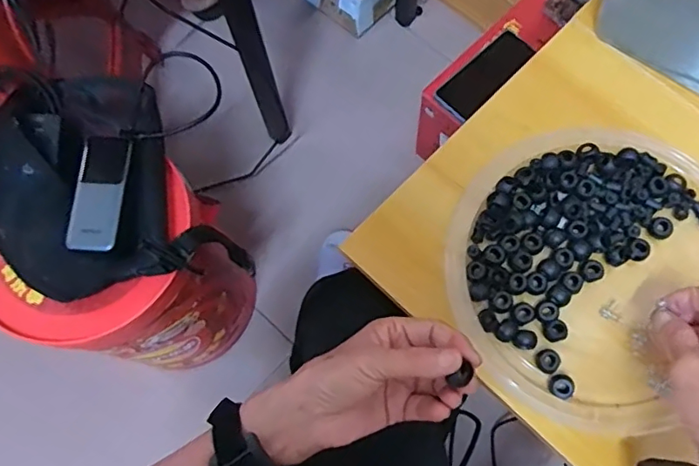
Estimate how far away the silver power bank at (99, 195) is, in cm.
57.6
